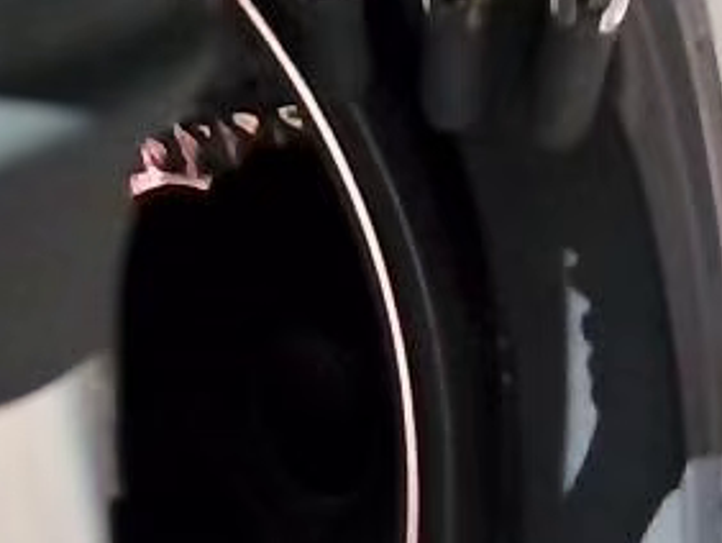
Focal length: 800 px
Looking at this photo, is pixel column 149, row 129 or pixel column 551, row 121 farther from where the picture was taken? Pixel column 551, row 121
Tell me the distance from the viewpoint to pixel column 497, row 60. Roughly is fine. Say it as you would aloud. One hundred forty-three millimetres
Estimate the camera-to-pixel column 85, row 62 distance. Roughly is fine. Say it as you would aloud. Sixty-three millimetres
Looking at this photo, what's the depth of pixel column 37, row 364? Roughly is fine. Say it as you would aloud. Eighty-one millimetres
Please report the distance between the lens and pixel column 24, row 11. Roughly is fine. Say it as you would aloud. Fifty-seven millimetres
